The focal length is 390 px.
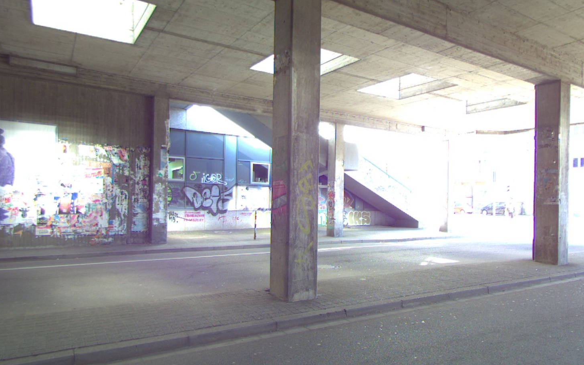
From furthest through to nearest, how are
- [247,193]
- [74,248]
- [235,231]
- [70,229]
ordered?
[247,193], [235,231], [70,229], [74,248]

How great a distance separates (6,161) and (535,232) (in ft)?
44.1

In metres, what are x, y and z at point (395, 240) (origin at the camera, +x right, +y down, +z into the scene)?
(3.74, 2.04, 14.21)

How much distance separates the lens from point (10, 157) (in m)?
10.5

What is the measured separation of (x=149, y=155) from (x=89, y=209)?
227cm

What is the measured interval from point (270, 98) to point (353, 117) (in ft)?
37.7

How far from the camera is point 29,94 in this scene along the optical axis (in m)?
10.7

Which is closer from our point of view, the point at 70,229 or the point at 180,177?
the point at 70,229

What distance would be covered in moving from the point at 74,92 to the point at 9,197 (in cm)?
326

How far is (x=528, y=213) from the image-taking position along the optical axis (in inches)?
376

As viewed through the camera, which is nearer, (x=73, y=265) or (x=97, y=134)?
(x=73, y=265)

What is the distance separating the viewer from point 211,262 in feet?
29.2

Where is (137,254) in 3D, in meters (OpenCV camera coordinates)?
(-4.02, 1.80, 10.13)

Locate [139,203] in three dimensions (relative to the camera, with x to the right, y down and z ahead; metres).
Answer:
(-4.74, 0.63, 12.17)

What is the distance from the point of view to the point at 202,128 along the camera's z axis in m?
16.9

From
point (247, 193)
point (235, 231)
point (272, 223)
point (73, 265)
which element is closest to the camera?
point (272, 223)

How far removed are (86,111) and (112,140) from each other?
1.04m

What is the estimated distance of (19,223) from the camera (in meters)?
10.5

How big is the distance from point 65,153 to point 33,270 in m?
4.37

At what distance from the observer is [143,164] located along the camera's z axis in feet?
40.3

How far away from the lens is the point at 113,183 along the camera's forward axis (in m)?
11.8

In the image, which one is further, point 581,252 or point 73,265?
point 581,252

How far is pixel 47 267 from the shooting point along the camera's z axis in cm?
794
